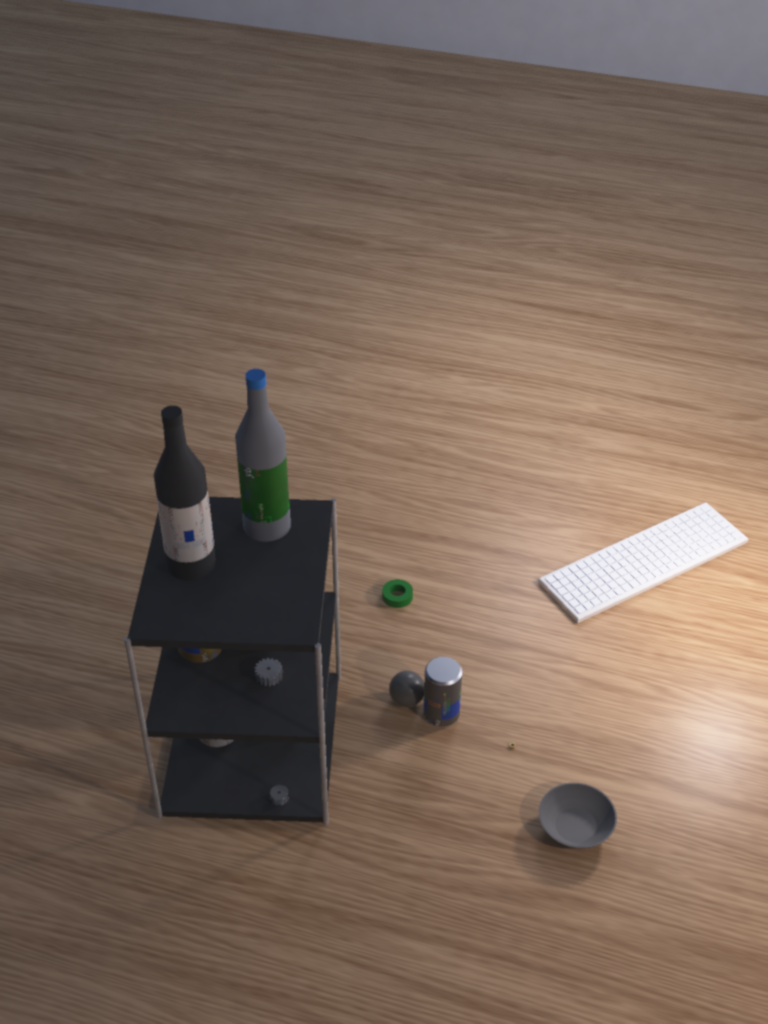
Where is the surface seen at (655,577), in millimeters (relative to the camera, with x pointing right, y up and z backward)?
(538, -130, -2751)

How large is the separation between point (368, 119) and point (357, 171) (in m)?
0.319

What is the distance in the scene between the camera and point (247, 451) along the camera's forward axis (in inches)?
81.94

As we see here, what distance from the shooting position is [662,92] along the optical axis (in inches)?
170.96

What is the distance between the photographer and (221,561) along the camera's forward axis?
216.9cm

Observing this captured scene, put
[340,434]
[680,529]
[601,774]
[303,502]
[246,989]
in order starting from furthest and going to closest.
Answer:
[340,434] → [680,529] → [601,774] → [303,502] → [246,989]

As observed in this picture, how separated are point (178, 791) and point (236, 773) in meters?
0.103

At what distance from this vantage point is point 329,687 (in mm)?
2539

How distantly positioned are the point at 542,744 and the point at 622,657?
0.870ft

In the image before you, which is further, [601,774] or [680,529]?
[680,529]

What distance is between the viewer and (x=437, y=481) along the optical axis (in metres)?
2.984

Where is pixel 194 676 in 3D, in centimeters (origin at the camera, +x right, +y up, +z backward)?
(-31.1, -27.0, -227.7)

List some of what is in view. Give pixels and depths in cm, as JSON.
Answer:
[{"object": "gear", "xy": [279, 795], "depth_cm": 234.3}]

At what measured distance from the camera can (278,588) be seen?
6.974 feet

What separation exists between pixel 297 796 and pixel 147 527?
0.766 meters

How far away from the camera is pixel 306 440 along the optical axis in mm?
3085

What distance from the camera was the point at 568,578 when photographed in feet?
9.005
